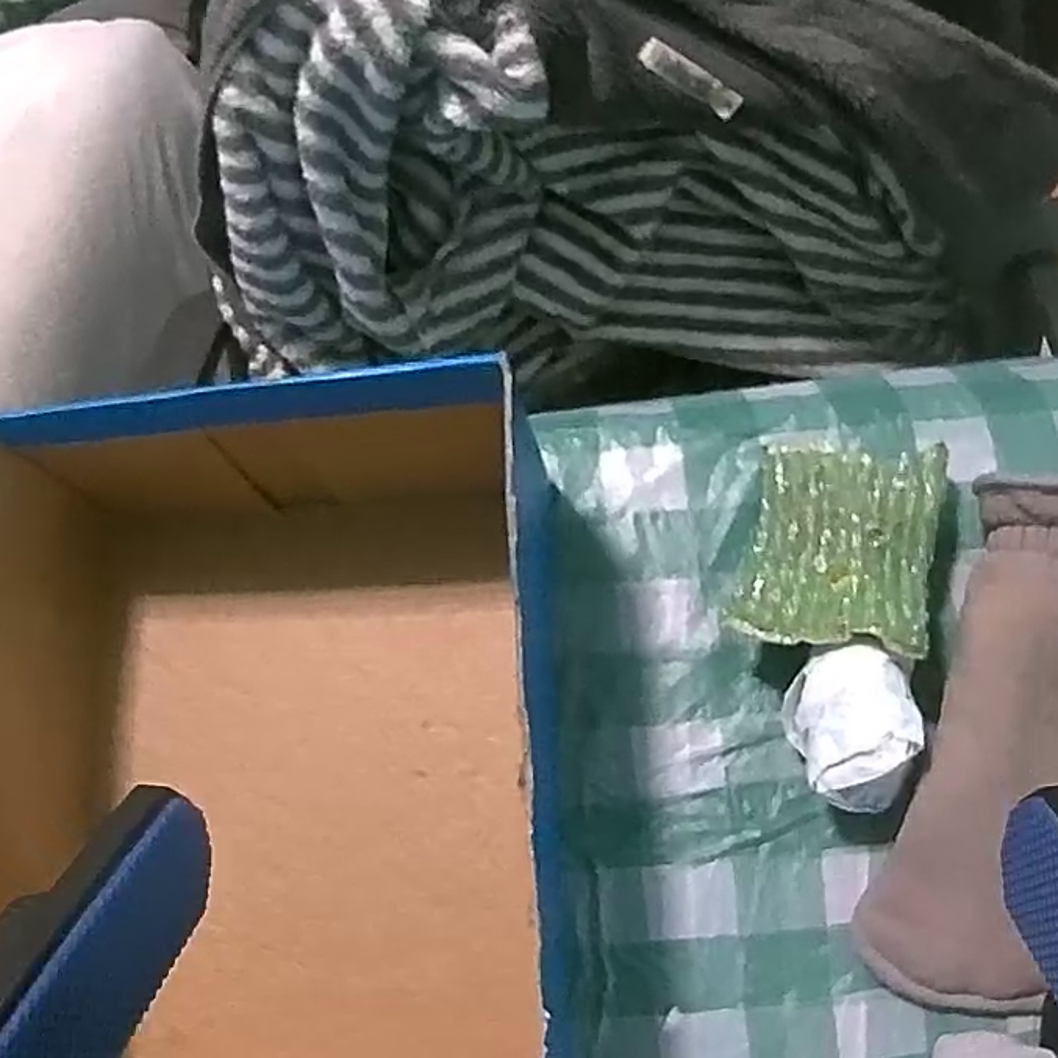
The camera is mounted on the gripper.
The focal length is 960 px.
**Question:** On the horizontal interval spanning the centers of the brown sock located at x=1038, y=729 and the crumpled white wad, which end, left or right, is the crumpled white wad at?
**Answer:** Left

**Question:** Splitting the image down the middle, would the right piece hold more or less of the cardboard box located at x=293, y=758 than the left piece?
**Answer:** Less

**Question:** Where should a robot be, left or right of the crumpled white wad, to pull it away from the side edge of the picture it's nearest?
**Answer:** Left

